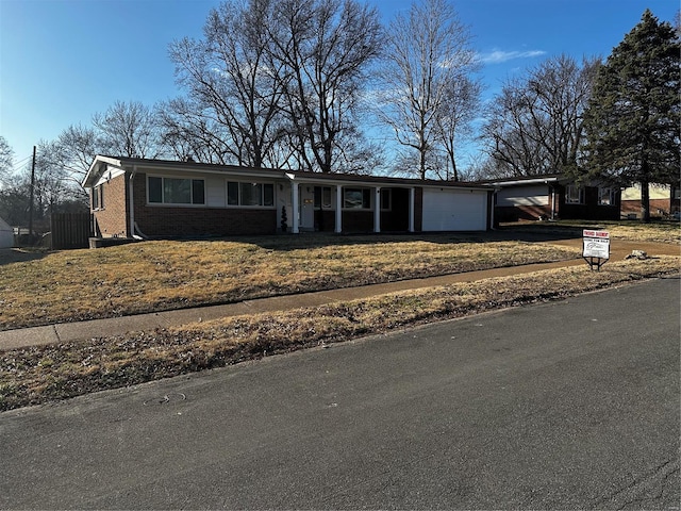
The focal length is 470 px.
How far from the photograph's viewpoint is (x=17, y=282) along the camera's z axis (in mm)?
9547

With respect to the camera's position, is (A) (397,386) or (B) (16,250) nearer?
(A) (397,386)

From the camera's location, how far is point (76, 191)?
177 ft

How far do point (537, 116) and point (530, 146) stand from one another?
356cm

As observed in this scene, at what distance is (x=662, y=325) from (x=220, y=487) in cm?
647

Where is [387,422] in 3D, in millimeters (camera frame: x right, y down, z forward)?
(368, 1293, 3645)

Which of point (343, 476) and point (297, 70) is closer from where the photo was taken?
point (343, 476)

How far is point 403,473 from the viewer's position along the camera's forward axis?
2.93 m

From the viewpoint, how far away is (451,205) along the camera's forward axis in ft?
80.4

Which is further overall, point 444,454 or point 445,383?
point 445,383

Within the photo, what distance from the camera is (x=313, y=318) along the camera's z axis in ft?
22.7

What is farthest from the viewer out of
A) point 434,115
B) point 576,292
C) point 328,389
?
point 434,115

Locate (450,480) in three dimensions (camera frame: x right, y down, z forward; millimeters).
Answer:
(667, 1363, 2842)

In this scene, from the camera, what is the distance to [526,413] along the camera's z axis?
3770mm

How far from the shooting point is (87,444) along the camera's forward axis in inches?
132

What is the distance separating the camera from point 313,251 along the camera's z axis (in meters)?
13.7

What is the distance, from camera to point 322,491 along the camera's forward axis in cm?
276

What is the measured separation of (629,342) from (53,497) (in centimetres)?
605

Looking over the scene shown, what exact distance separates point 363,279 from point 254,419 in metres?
6.90

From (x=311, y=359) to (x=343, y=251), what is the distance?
8817mm

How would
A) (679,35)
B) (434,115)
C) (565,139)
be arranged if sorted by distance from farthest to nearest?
(565,139), (434,115), (679,35)

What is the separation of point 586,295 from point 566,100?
1641 inches

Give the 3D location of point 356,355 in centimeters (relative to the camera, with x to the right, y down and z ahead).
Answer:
(19, 115, 541)
